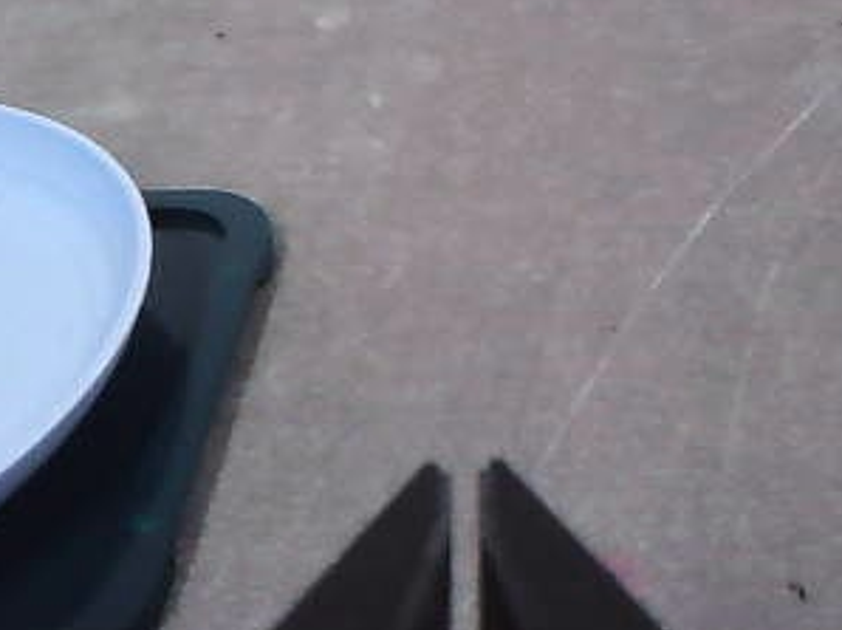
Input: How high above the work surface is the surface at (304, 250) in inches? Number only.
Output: 0.0
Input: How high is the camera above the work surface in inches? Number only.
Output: 8.4
